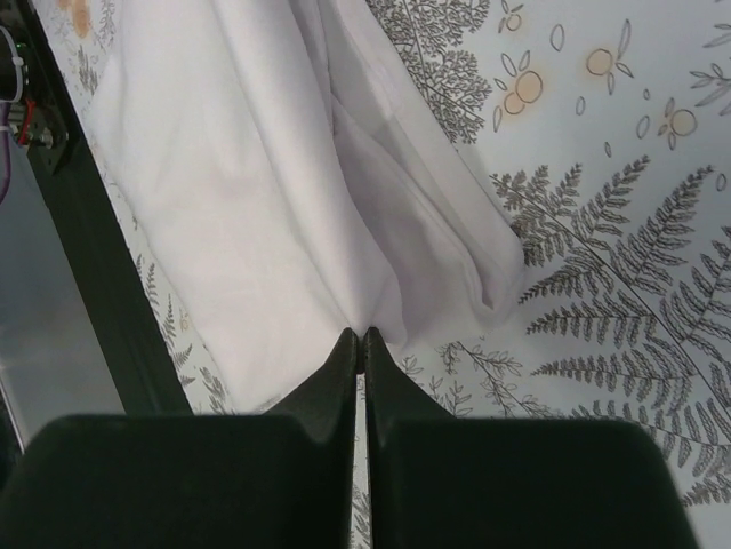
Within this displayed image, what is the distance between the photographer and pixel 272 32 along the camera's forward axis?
0.495 feet

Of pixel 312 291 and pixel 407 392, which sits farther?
pixel 312 291

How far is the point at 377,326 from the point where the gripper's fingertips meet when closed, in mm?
6

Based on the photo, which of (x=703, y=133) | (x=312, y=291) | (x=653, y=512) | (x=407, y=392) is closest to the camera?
(x=653, y=512)

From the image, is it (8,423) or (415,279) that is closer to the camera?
(415,279)

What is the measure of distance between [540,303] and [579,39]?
96mm

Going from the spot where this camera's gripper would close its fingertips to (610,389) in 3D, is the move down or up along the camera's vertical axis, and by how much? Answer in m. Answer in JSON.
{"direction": "down", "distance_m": 0.023}

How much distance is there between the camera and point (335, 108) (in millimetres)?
216

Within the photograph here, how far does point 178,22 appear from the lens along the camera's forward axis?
21.5 centimetres

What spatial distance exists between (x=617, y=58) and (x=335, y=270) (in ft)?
0.39

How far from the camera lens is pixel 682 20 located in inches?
5.39

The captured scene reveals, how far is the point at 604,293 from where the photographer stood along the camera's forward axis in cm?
16.4

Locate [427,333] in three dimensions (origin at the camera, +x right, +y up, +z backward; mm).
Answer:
(29, -25, -209)

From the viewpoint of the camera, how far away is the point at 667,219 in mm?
148

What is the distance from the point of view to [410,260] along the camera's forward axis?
0.20m

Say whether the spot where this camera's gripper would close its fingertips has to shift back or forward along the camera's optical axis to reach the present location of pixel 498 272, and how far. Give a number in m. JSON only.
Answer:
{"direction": "forward", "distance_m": 0.034}

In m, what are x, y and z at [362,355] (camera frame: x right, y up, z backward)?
(-0.001, -0.022, -0.130)

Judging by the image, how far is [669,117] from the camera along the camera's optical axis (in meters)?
0.14

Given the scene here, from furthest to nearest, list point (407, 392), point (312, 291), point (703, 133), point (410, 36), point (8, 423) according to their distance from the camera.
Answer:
1. point (8, 423)
2. point (312, 291)
3. point (410, 36)
4. point (703, 133)
5. point (407, 392)

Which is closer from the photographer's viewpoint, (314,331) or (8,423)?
(314,331)

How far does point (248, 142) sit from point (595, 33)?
0.501 feet

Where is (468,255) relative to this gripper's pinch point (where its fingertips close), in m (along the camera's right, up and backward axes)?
(0.045, 0.029, -0.040)

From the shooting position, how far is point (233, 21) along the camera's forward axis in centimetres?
14.8

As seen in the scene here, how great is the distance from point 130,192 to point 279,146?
164 millimetres

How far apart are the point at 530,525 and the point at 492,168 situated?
0.550 feet

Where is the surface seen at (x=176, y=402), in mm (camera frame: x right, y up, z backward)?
(-158, -102, -372)

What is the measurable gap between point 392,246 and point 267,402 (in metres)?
0.12
